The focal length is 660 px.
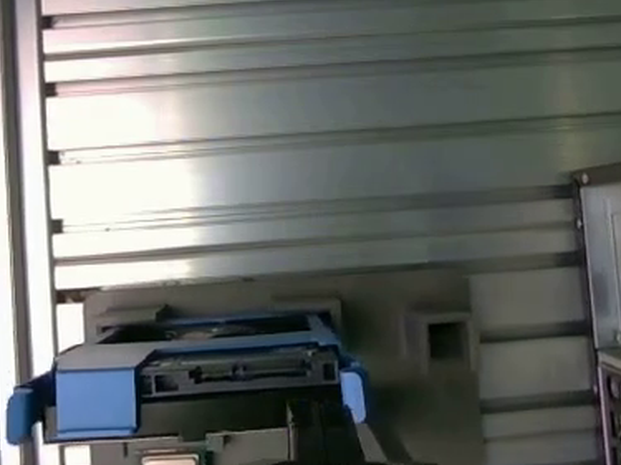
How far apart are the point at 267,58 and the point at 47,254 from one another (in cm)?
16.9

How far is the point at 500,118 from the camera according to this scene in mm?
385

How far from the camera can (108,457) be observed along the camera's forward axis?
36.1 centimetres

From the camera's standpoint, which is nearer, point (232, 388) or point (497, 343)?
point (232, 388)

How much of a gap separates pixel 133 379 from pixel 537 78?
0.958 ft

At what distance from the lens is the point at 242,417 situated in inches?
8.71

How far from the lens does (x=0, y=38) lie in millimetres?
361

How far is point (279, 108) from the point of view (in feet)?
1.23

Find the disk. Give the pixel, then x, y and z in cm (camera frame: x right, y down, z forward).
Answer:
(227,366), at (-2.8, 4.5, 22.3)

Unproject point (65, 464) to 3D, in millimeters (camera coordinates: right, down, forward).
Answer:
(-138, 130, 372)

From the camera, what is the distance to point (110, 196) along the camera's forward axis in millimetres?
369

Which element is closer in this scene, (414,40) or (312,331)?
(312,331)

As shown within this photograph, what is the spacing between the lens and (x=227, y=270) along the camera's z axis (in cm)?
37.5

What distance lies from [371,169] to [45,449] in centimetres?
24.3

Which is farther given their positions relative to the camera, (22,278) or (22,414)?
(22,278)

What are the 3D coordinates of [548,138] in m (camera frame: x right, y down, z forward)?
(0.140, -0.056, 0.387)

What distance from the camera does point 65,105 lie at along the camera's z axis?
36.6 cm

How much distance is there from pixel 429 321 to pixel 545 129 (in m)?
0.14
